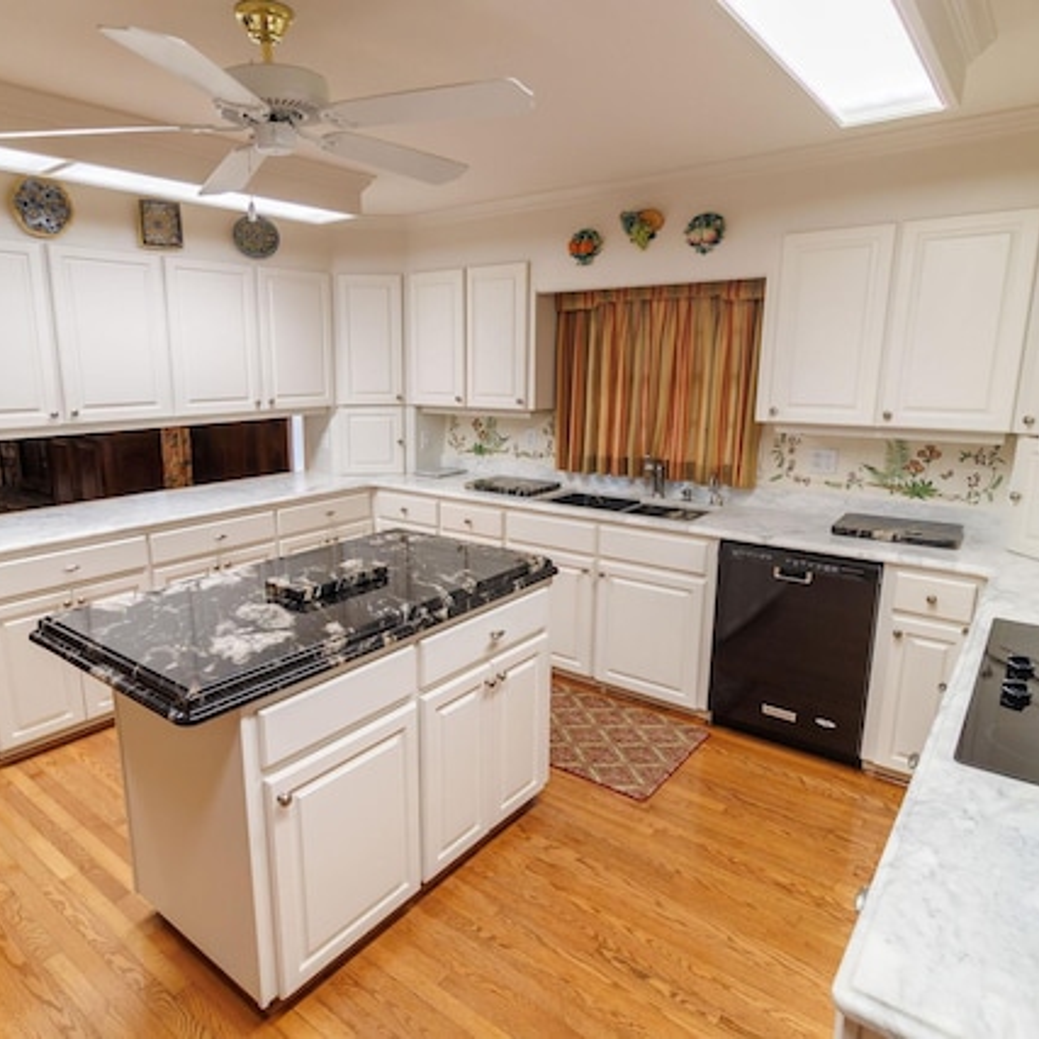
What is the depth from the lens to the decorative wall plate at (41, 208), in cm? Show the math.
Edges: (10, 208), (73, 208)
Actual size across the line of sight ≈ 26.7 cm
Size in the image = 73 - 10 = 63 px
Focal length ≈ 720 px
Distance = focal length * actual size / size in the image = 720 * 26.7 / 63 = 305.1 cm
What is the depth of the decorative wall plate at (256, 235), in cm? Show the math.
Edges: (231, 237), (281, 237)
Actual size across the line of sight ≈ 26.9 cm
Size in the image = 281 - 231 = 50 px
Distance = focal length * actual size / size in the image = 720 * 26.9 / 50 = 387.4 cm
